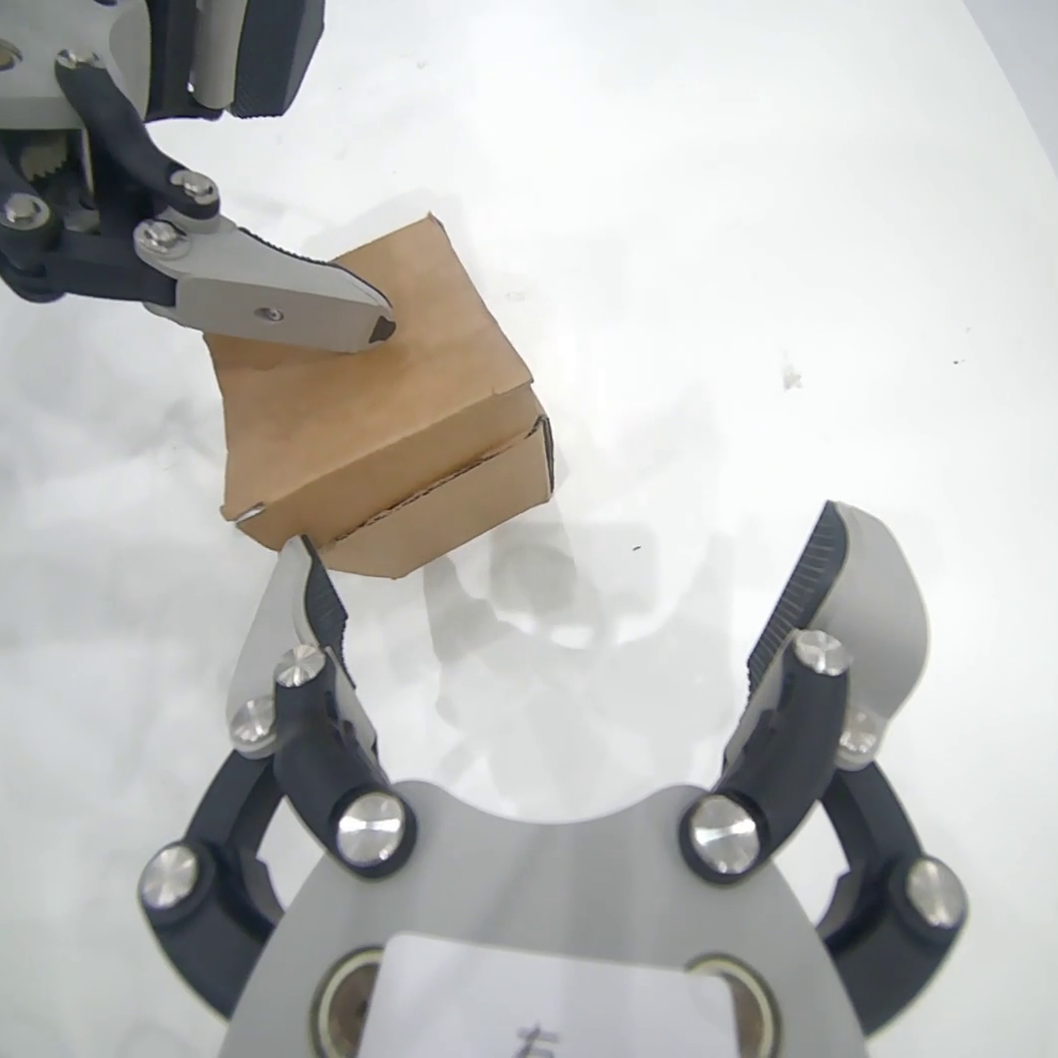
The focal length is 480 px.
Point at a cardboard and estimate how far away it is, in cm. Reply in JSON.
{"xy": [390, 453], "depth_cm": 11.7}
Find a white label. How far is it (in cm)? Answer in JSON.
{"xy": [443, 997], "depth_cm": 4.3}
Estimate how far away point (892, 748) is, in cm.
17.9
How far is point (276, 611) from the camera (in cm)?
9.0
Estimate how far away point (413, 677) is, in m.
0.191
